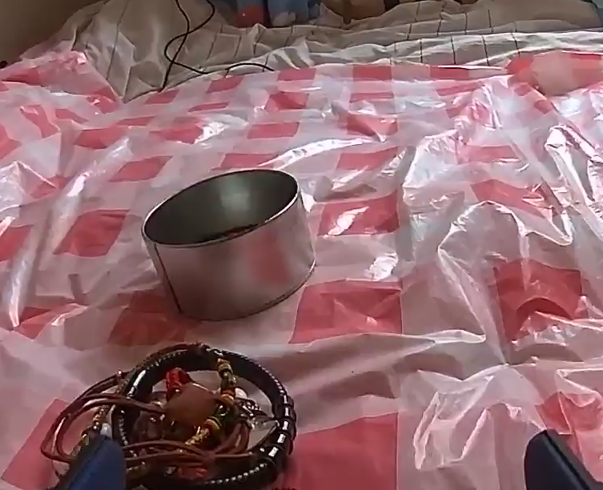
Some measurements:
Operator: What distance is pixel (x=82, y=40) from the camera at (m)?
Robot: around 0.787 metres
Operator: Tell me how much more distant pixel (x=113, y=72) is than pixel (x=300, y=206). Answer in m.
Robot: around 0.509 metres
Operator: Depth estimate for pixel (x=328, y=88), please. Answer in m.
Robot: around 0.653 metres
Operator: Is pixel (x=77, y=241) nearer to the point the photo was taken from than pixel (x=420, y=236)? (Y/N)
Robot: N
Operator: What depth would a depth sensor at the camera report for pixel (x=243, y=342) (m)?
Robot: around 0.249 metres
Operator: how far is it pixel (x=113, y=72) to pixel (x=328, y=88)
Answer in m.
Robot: around 0.406 metres
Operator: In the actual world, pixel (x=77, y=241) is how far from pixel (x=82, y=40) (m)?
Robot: around 0.598 metres
